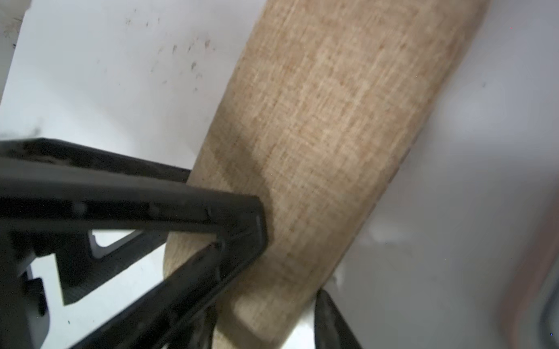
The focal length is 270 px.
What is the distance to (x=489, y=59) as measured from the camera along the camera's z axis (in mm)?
89

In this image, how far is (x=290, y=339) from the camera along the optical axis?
0.398ft

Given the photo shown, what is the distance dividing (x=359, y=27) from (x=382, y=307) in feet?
0.293

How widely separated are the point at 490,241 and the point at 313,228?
5.3cm

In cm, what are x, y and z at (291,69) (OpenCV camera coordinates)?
(0.4, -3.2, 8.7)

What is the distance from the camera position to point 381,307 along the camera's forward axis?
105mm

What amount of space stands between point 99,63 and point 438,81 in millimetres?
227

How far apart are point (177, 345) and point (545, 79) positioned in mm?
123

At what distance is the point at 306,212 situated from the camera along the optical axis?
0.090 meters

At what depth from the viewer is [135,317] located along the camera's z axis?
0.067m

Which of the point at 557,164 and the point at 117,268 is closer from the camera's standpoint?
the point at 557,164

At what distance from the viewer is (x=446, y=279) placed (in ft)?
0.316

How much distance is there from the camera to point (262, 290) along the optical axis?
96 millimetres

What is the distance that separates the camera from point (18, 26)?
29.6 cm

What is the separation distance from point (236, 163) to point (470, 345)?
91mm

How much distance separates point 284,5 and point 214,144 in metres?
0.053

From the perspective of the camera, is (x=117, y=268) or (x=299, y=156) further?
(x=117, y=268)

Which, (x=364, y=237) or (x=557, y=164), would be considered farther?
(x=364, y=237)

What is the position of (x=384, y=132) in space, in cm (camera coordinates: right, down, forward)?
(3.0, -1.2, 8.2)

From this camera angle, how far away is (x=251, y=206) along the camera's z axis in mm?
83

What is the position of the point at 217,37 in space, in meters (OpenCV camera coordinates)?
(-0.034, -0.070, 0.139)
